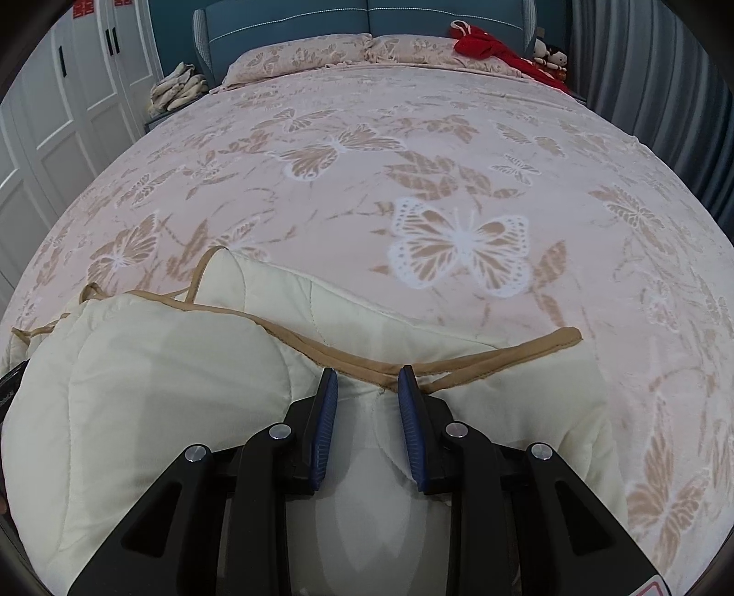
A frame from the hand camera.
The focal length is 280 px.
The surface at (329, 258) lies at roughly 18.3 cm from the camera.
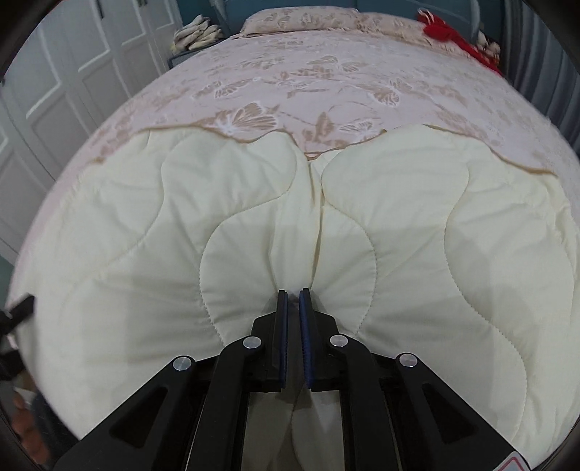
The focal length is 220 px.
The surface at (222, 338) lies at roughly 11.8 cm from the camera.
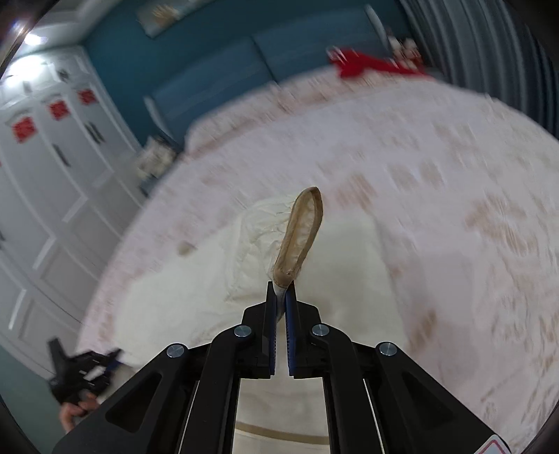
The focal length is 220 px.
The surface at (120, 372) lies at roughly 26.0 cm from the camera.
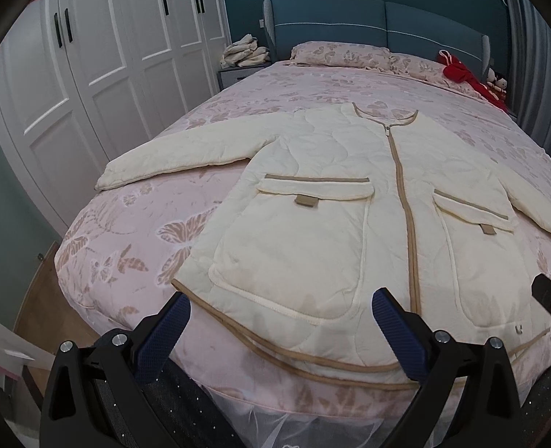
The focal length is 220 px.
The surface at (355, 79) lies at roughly 86.8 cm from the camera.
